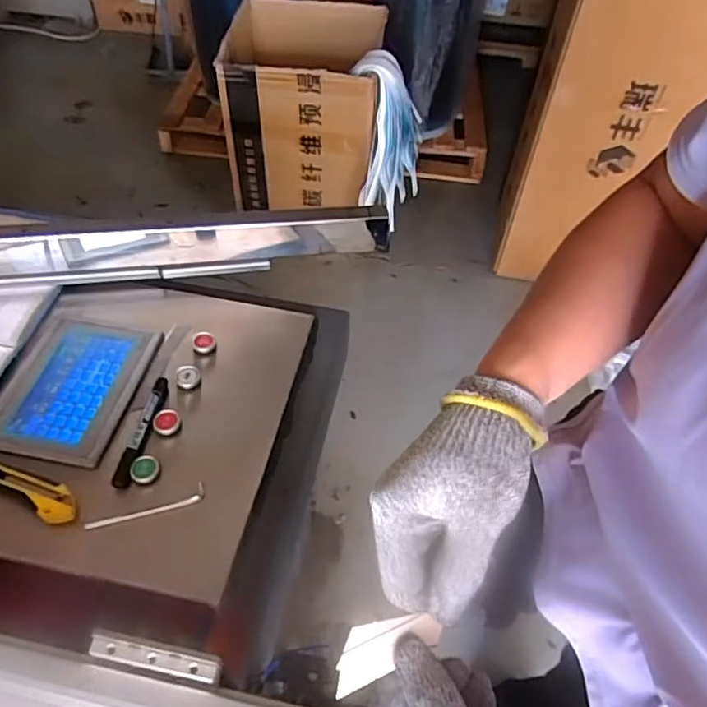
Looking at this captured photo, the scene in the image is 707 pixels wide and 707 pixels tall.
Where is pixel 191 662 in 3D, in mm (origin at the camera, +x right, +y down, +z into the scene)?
(-111, 212, 405)

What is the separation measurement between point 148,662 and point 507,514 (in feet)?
0.917

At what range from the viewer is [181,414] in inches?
26.76

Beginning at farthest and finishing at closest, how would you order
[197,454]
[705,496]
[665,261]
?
1. [197,454]
2. [665,261]
3. [705,496]

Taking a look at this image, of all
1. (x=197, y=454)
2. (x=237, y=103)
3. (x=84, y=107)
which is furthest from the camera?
(x=84, y=107)

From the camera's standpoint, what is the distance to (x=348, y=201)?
1866mm

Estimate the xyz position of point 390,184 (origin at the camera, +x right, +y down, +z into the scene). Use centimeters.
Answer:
(11.0, -49.5, 173.0)

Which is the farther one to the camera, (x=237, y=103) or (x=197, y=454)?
(x=237, y=103)

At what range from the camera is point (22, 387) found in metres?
0.685

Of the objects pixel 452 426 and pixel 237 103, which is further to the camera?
pixel 237 103

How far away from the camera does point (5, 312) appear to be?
73.7cm

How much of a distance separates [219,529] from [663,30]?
57.73 inches

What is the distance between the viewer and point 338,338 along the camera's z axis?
2.640 ft

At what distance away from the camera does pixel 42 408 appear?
667 millimetres

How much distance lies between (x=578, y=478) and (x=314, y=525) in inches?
37.83

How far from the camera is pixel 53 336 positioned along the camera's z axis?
724mm

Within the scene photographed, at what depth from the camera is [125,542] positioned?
58.0cm

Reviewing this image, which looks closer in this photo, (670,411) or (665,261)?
(670,411)

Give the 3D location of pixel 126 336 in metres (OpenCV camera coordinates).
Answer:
(-0.285, -0.021, 0.739)

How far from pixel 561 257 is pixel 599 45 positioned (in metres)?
1.255

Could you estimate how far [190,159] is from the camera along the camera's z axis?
85.99 inches

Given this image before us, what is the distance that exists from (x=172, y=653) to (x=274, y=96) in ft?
4.778

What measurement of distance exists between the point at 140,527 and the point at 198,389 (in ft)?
0.574
